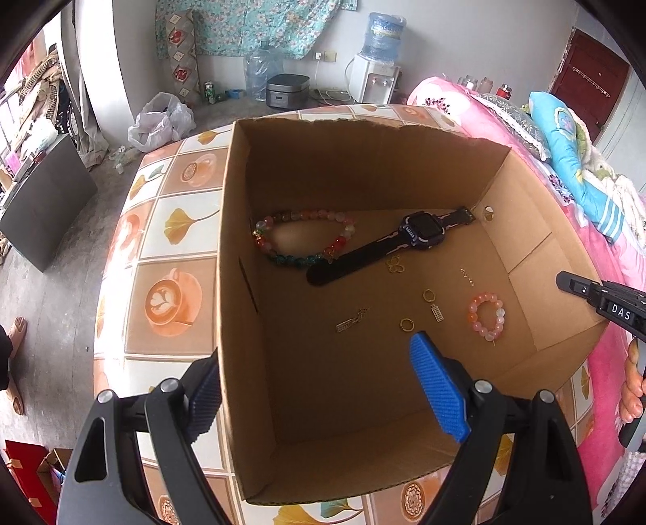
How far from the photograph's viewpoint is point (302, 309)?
0.201 m

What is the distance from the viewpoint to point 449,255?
0.249 metres

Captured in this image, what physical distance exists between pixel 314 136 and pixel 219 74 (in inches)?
70.92

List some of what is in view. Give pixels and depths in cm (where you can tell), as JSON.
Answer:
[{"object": "water dispenser", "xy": [374, 81]}, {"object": "large multicoloured bead bracelet", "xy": [303, 238]}, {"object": "black watch", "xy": [404, 242], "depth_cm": 24.1}, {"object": "plastic bag", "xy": [162, 121], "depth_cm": 91.7}, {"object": "small pink bead bracelet", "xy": [487, 317]}, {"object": "rice cooker", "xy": [287, 91], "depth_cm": 114.4}]

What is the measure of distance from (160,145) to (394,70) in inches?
61.04

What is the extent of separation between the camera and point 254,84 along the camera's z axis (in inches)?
49.14

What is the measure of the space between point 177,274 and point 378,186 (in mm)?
215

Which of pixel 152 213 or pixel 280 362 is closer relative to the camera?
pixel 280 362

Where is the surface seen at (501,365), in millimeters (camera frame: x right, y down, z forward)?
(180, 95, 190)

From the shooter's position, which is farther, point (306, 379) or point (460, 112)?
point (460, 112)

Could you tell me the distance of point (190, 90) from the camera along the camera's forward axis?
113.4cm

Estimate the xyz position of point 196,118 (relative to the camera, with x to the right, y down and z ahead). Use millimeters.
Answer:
(-800, -972, 1193)

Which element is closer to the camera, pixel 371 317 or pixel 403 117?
pixel 371 317

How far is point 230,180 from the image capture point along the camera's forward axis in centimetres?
12.4

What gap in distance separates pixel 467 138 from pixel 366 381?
0.250 metres

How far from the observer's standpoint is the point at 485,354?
7.70 inches

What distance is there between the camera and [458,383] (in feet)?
0.239

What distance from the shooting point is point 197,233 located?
23.0 cm
